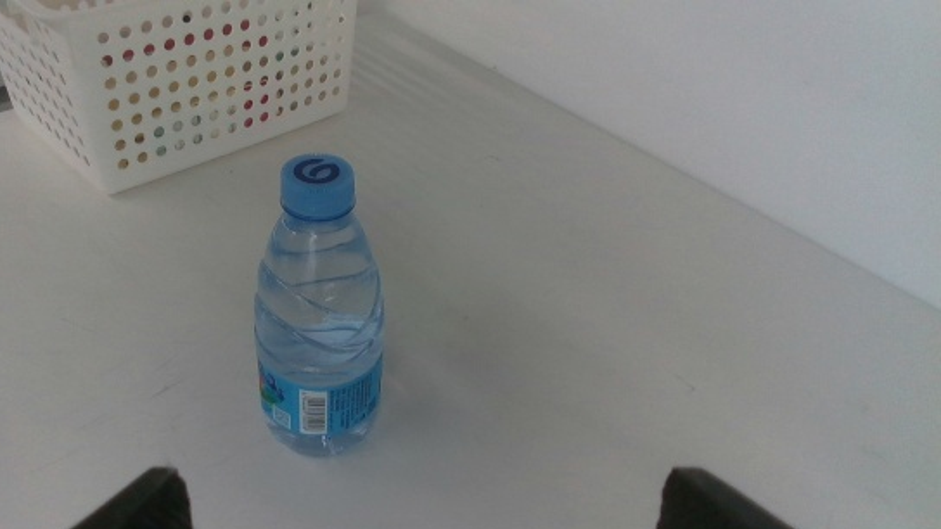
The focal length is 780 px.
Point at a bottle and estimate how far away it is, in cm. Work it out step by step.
Location: (322, 312)
Endpoints: (255, 302), (383, 302)
Size in the image = 383 − 255 = 128 px
Actual size ≈ 5.9 cm
Depth = focal length × actual size ÷ size in the image = 780 × 5.9 ÷ 128 = 36.0 cm
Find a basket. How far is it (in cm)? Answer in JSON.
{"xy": [172, 78], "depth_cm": 55.1}
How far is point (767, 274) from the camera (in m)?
0.560
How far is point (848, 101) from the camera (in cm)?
53.5
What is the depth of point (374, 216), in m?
0.580
